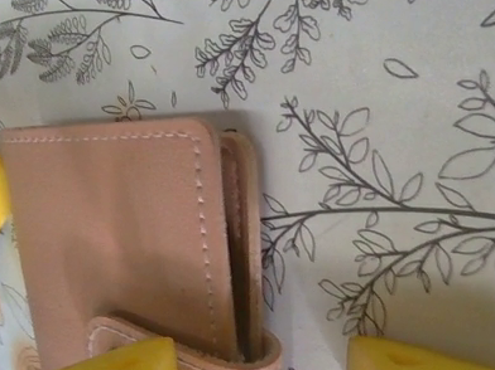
the wallet @ (115, 236) range from camera (centimeters):
10.7
depth of the spot at (249, 348) (centimeters):
9.9
distance to the spot at (1, 155) minus distance to the spot at (455, 224) (centimeters):
5.7
front-most of the spot at (420, 106), the spot at (21, 64):
spot at (420, 106)
the spot at (295, 266) z distance from camera (centimeters):
9.7
